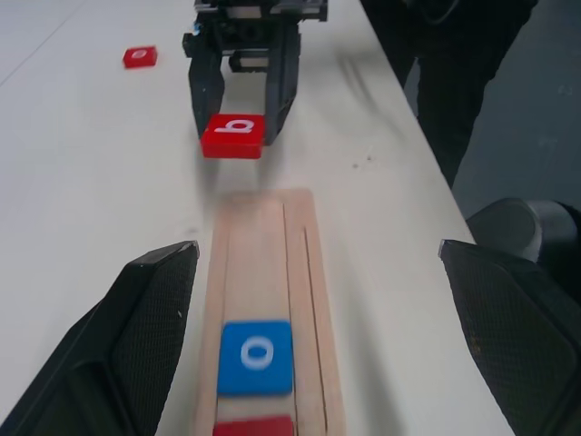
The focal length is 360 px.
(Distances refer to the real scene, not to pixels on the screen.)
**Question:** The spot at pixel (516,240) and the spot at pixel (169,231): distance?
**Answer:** 30.8 centimetres

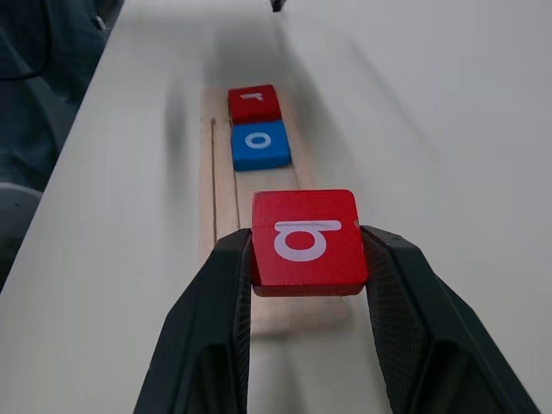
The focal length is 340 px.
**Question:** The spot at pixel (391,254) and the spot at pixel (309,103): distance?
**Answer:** 18.9 centimetres

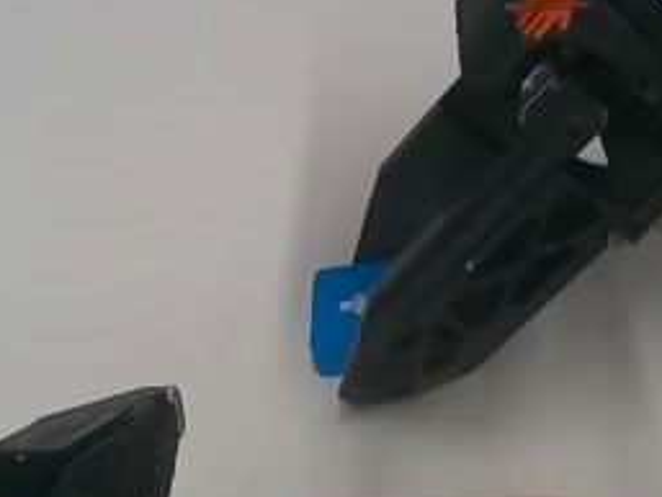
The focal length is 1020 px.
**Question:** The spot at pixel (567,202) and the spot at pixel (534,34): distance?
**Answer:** 3.4 centimetres

